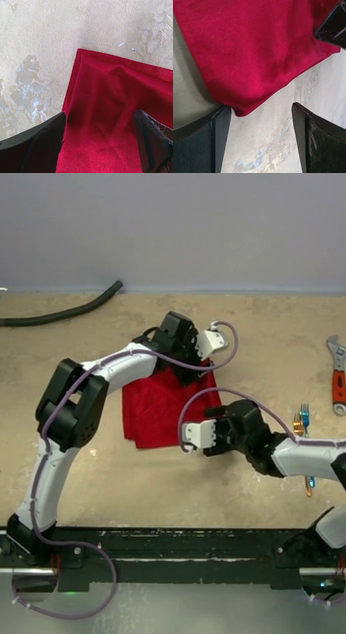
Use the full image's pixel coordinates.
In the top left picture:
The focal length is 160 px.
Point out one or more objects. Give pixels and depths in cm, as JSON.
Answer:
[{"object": "cloth", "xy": [99, 124], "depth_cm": 15.5}]

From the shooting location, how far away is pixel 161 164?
81 mm

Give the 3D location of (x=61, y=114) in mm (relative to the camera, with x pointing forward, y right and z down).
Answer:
(141, -22, 25)

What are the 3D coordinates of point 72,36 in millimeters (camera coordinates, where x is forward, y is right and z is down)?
(164, -14, -51)

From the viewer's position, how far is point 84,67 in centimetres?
15.6

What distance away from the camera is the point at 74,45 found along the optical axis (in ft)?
0.54

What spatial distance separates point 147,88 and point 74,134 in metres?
0.09

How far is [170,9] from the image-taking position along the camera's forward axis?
130 millimetres

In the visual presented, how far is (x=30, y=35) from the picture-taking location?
17.9 cm

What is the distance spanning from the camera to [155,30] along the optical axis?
13.6cm

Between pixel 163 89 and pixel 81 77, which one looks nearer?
pixel 163 89

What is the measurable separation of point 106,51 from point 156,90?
6.1 centimetres

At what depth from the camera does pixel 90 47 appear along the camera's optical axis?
0.16m

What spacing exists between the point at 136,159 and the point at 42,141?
0.316ft

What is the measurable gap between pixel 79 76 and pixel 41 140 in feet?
0.25

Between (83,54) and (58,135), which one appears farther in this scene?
(83,54)

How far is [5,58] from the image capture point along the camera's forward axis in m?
0.19
